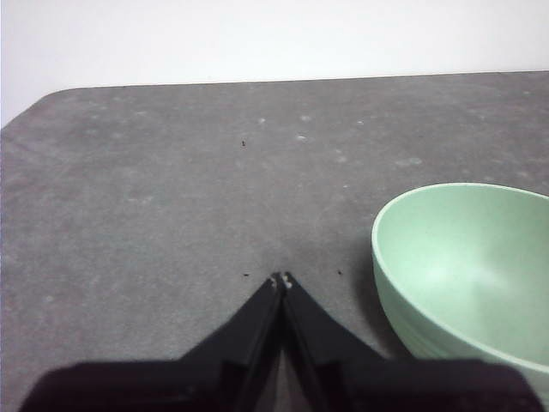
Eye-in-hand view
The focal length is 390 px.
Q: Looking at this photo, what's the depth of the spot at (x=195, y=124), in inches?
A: Around 22.7 in
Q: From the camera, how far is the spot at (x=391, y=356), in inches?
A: Around 9.6 in
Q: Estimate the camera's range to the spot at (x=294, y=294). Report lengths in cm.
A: Around 11.1 cm
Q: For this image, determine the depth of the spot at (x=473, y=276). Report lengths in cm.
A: Around 27.9 cm
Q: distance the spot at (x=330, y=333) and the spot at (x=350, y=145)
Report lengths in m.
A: Around 0.441 m
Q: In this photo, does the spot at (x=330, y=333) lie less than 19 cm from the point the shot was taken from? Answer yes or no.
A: Yes
